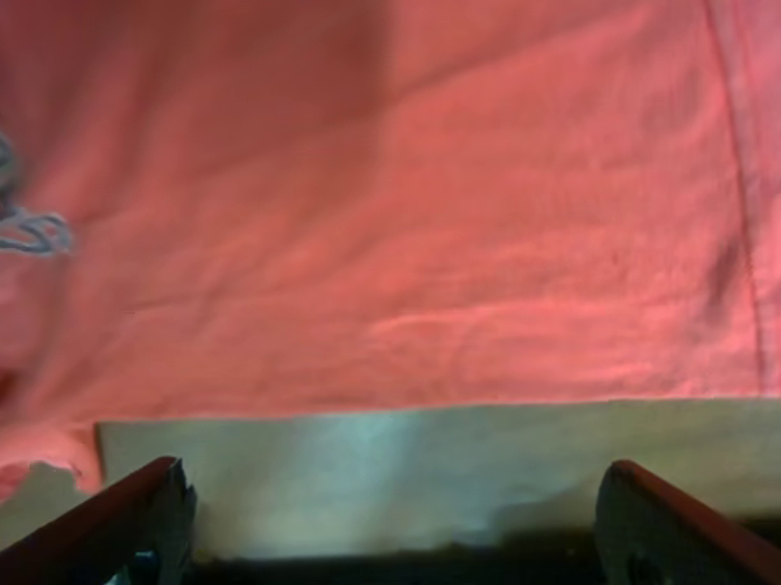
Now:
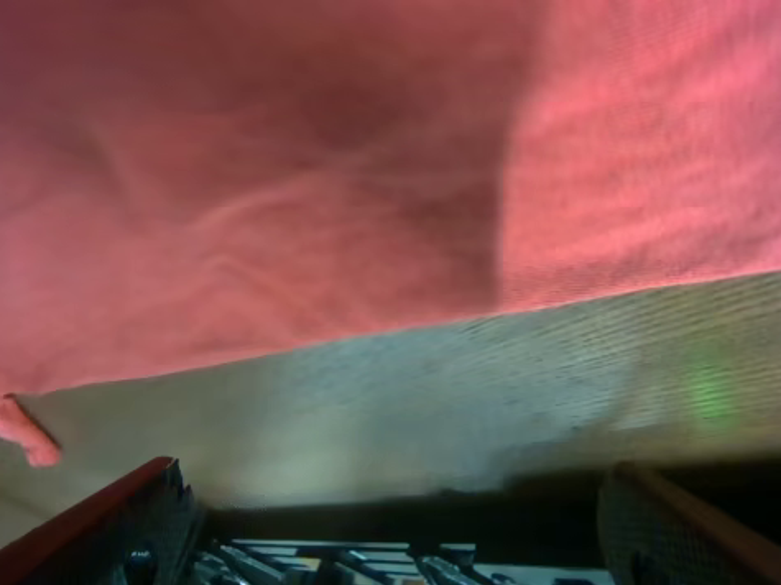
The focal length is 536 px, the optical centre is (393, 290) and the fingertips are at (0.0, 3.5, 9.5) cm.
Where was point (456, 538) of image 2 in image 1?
[460, 580]
